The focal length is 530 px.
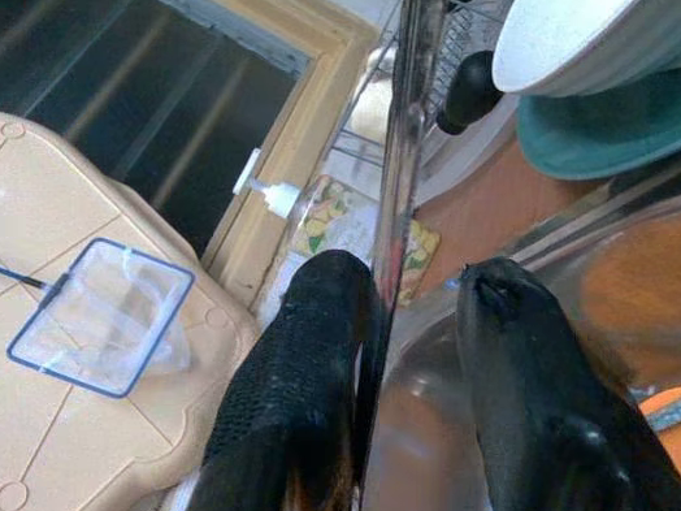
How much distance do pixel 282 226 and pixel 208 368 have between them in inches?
7.34

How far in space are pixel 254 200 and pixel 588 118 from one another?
0.43 meters

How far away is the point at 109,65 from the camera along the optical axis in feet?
2.29

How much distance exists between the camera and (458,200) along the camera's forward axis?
485mm

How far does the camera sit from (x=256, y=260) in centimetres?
57.9

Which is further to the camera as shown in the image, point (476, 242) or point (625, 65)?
point (476, 242)

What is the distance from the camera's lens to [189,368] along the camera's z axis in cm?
48.6

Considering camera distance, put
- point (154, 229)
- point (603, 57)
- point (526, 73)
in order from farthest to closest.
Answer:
point (154, 229), point (526, 73), point (603, 57)

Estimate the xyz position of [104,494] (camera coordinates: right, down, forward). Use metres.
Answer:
(-0.191, 0.194, 0.436)

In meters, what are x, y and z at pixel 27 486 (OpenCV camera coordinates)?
(-0.244, 0.181, 0.423)

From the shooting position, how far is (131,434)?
18.00 inches

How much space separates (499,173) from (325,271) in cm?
37.1

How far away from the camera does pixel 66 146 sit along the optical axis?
0.57m

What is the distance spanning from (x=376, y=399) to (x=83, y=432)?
0.45 metres

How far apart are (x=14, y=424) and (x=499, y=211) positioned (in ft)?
1.40

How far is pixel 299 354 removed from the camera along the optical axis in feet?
0.21

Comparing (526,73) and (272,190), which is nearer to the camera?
(526,73)

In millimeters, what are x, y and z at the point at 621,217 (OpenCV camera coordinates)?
(135, -18, 243)

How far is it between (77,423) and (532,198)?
1.342 ft

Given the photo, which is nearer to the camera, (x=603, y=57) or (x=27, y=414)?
(x=603, y=57)

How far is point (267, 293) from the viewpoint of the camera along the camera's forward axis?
1.845 feet

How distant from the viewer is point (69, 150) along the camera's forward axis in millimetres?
573

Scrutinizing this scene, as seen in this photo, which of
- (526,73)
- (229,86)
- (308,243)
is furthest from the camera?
(229,86)
